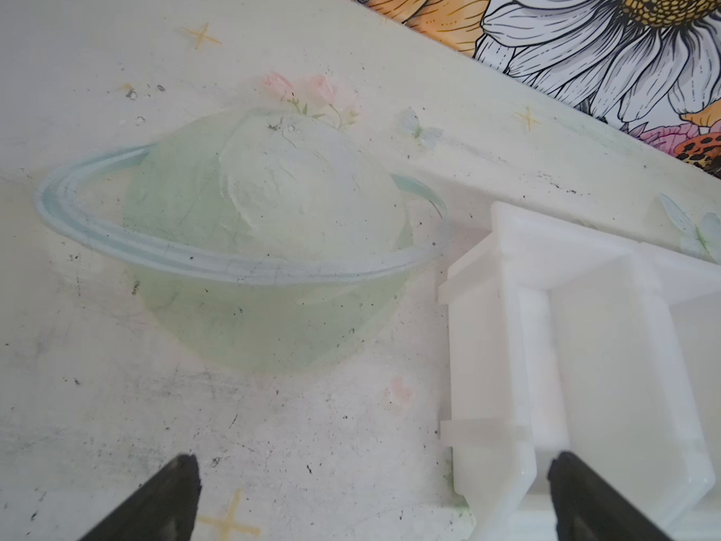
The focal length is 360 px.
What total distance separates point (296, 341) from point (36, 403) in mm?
128

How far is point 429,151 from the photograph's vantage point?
0.33 m

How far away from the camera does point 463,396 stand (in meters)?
0.22

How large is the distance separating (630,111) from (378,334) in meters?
0.45

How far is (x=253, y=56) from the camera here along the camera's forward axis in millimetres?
305

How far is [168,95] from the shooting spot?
26.8 cm

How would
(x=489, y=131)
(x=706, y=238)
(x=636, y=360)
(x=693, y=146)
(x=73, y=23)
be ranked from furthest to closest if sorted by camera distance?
(x=693, y=146) > (x=706, y=238) > (x=489, y=131) > (x=73, y=23) > (x=636, y=360)

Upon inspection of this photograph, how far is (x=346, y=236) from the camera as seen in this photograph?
0.27 m

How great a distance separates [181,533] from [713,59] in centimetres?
58.3

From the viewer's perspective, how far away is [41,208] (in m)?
0.22

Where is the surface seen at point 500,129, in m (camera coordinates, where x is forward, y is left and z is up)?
(0.367, -0.146, 0.137)

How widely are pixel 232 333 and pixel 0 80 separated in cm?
20.8

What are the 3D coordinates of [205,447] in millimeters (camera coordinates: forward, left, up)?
(196, 82, -89)

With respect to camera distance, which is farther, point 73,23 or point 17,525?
point 73,23

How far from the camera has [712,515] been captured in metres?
0.22

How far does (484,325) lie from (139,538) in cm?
18.0

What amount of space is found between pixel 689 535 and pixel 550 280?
17.5 centimetres

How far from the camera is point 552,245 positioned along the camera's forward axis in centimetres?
23.5

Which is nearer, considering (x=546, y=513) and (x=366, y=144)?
(x=546, y=513)

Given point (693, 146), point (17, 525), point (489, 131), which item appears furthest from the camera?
point (693, 146)

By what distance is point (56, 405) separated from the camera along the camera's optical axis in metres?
0.19

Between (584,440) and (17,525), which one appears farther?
(584,440)

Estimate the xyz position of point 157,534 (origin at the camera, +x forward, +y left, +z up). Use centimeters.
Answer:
(7.9, 4.3, -5.3)
